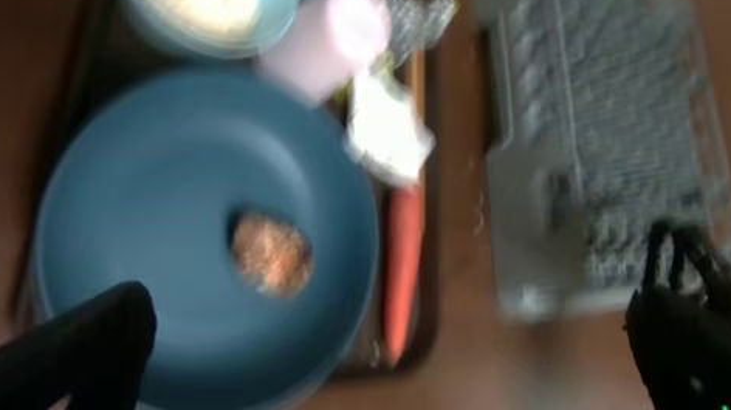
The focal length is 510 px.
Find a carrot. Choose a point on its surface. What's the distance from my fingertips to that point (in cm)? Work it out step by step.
Where the fingertips would meet: at (390, 310), depth ≈ 9.5 cm
Carrot: at (408, 215), depth ≈ 41.1 cm
Forward = object depth - fingertip depth = 41.1 - 9.5 = 31.6 cm
Right of the fingertips ≈ 1.1 cm
Down from the fingertips ≈ 3.4 cm
Distance = √(forward² + right² + down²) = √(31.6² + 1.1² + 3.4²) = 31.8 cm
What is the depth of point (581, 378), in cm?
56.8
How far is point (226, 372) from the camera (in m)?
0.30
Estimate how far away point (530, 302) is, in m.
0.49
